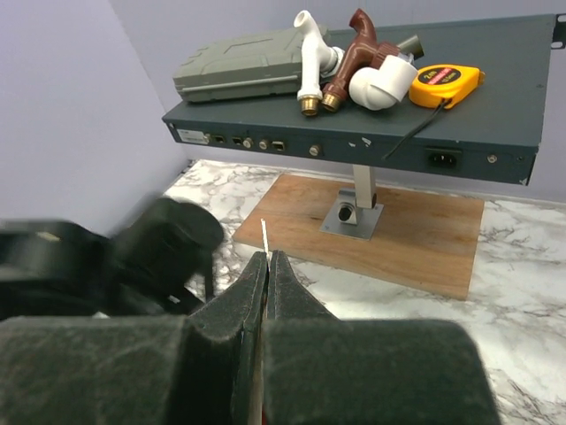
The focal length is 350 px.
1. The point at (126, 245) — depth?
25.7 centimetres.
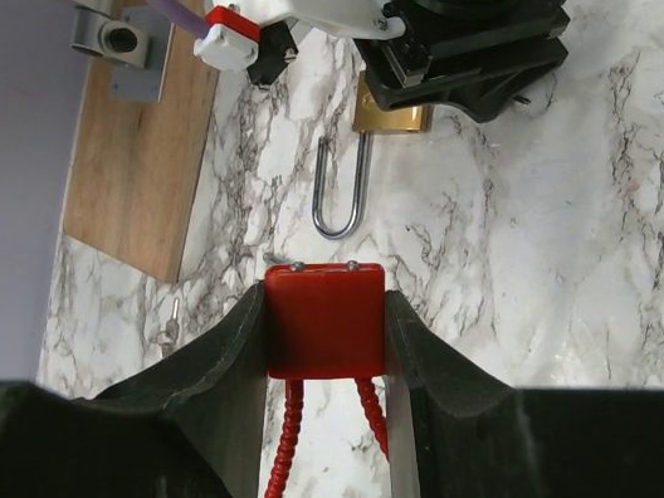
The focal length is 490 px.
2. The point at (558, 130) — depth?
28.6 centimetres.
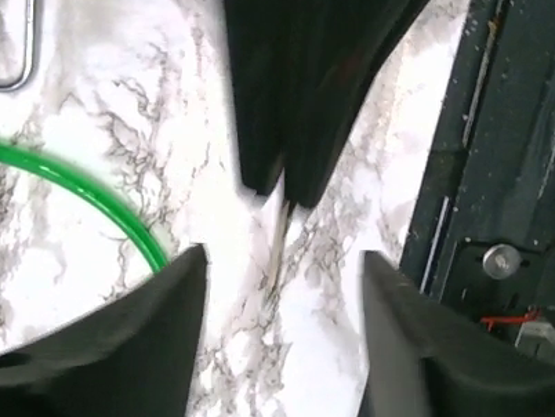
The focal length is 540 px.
3. The point at (50, 264) — depth?
41.5 centimetres.
